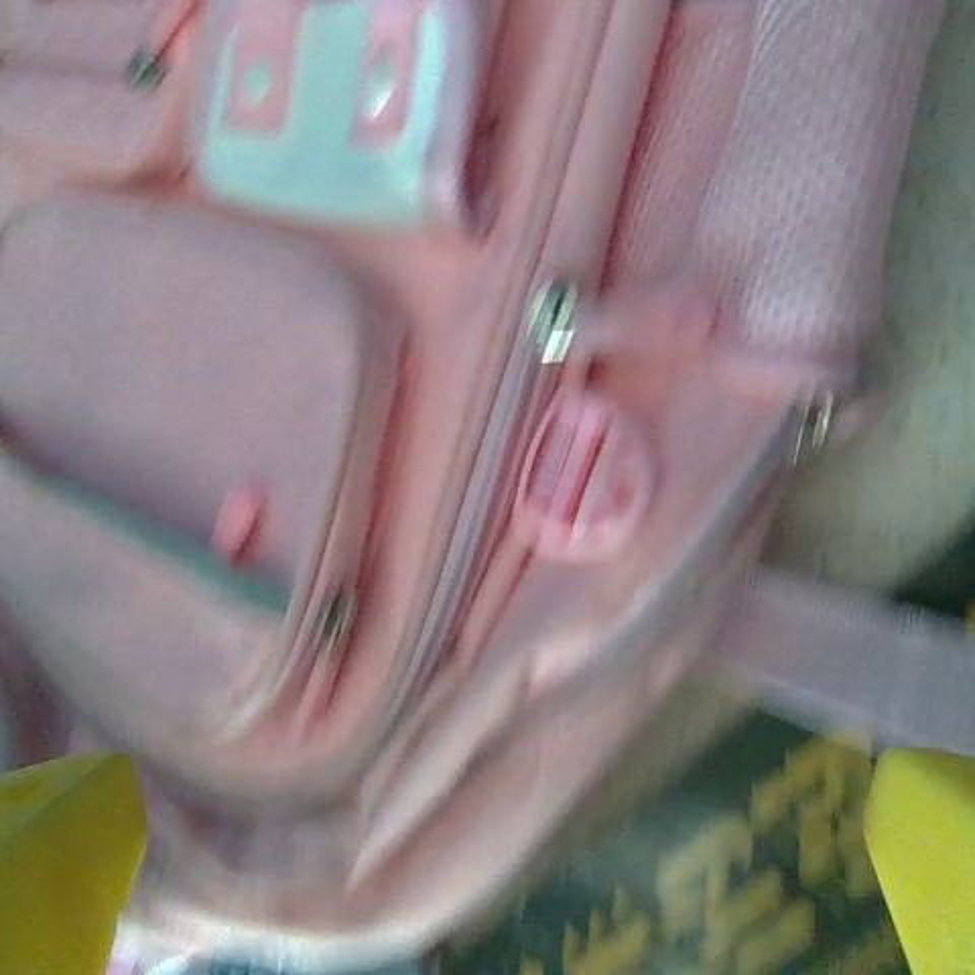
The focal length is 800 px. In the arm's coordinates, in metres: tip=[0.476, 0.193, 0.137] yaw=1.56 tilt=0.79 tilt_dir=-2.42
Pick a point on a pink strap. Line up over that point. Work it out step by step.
Pink strap: pixel (935, 651)
Where the gripper would land: (766, 679)
Error right in the image: about 0.036 m
Error up in the image: about 0.008 m
Image right, in the arm's axes = (cos(yaw), sin(yaw)) = (cos(1.56), sin(1.56)) = (0.011, 1.000)
Image up, in the arm's axes = (-sin(yaw), cos(yaw)) = (-1.000, 0.011)
Move = error right * image right + error up * image up = 0.036 * (0.011, 1.000) + 0.008 * (-1.000, 0.011) = (-0.008, 0.036) m
Target = tip + move = (0.476, 0.193) + (-0.008, 0.036) = (0.468, 0.229) m
Length of the move = sqrt((-0.008)^2 + 0.036^2) = 0.037 m
Lined up before moving (within 0.02 m)? 0.037 >= 0.02, so no
